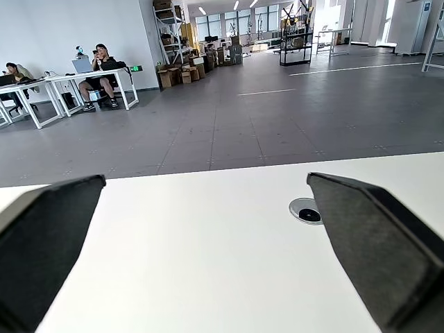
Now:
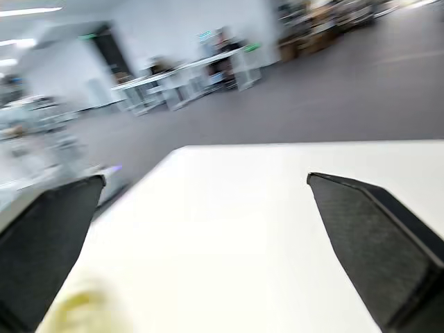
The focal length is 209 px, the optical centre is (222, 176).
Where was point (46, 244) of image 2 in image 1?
on the gripper
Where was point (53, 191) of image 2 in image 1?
on the gripper
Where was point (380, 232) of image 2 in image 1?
on the gripper
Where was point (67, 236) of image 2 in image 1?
on the gripper
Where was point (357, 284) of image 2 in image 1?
on the gripper
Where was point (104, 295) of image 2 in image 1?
out of view
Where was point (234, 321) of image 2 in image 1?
out of view
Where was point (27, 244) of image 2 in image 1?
on the gripper
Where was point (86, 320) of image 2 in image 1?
out of view
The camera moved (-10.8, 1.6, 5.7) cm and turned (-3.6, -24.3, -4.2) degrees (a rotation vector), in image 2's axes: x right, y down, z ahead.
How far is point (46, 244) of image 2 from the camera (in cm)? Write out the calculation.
Match in image 1: it moves with the camera, so can't triangulate
Depth by eye ≈ 6.3 cm
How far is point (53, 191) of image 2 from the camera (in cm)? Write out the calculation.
Match in image 1: it moves with the camera, so can't triangulate
Depth by eye ≈ 6.7 cm
